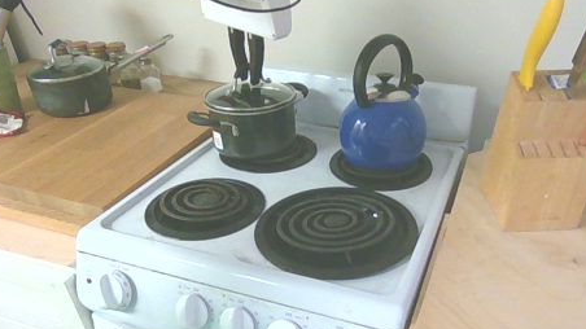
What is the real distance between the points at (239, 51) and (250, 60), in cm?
3.2
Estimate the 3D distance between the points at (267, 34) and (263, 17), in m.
0.025
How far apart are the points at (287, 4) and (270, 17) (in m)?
0.036
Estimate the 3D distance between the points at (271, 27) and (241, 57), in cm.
12.3
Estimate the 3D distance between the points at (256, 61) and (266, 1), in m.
0.131
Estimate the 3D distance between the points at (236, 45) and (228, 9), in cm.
6.2
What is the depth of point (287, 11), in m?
0.784
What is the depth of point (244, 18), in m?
0.822
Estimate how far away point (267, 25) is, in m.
0.790
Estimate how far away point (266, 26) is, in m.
0.793
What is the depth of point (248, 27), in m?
0.825
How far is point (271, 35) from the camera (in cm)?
79.5
